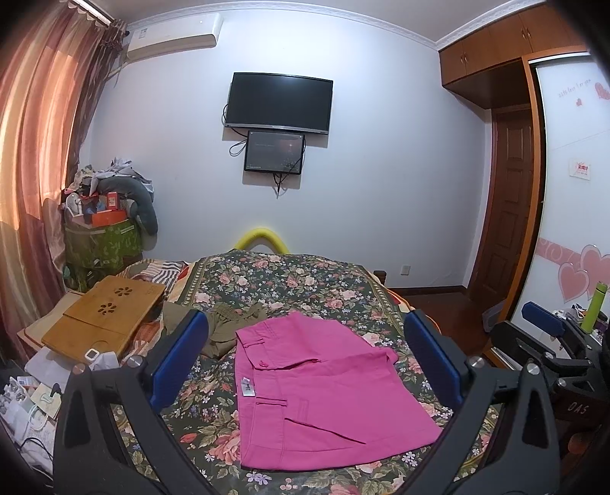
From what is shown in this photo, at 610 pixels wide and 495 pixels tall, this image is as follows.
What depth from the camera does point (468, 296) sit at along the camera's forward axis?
2045mm

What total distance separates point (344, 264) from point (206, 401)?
885mm

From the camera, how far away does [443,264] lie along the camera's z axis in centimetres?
206.6

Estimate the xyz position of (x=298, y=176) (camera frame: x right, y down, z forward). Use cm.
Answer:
(-5.1, -50.4, 164.3)

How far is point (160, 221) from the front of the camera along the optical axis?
1585 millimetres

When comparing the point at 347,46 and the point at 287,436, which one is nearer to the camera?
the point at 287,436

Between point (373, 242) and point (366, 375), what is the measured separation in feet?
5.078

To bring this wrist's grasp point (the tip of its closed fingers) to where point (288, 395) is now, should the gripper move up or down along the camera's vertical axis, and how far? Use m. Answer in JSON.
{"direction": "down", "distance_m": 0.200}

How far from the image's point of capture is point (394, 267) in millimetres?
1978

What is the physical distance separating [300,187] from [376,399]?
1517mm

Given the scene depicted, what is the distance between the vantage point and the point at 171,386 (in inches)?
2.69

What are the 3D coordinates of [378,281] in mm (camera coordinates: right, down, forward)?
(305, 150, 944)

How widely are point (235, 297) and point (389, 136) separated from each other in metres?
1.635

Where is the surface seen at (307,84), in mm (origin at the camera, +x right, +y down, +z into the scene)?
(15, -1152, 1389)

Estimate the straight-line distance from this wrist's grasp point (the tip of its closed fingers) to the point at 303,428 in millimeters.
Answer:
234

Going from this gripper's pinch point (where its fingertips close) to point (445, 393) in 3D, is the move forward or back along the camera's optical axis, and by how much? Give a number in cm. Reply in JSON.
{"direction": "back", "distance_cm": 6.6}

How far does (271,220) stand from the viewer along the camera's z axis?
171.2cm

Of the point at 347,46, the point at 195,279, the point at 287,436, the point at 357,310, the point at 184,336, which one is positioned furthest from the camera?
the point at 347,46

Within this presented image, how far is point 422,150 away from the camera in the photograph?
1.704 m

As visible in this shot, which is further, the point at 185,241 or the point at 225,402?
the point at 185,241

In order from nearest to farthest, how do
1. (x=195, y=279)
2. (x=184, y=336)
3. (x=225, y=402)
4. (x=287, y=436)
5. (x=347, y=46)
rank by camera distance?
(x=184, y=336)
(x=287, y=436)
(x=225, y=402)
(x=195, y=279)
(x=347, y=46)

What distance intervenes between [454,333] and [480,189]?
149.1 cm

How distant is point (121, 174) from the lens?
4.162 feet

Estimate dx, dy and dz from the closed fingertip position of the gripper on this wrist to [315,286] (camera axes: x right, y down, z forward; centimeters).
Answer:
(3.6, 12.0, 75.4)

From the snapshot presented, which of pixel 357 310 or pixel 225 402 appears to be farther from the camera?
pixel 357 310

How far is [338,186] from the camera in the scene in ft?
5.590

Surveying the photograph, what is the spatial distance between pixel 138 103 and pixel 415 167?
2382 mm
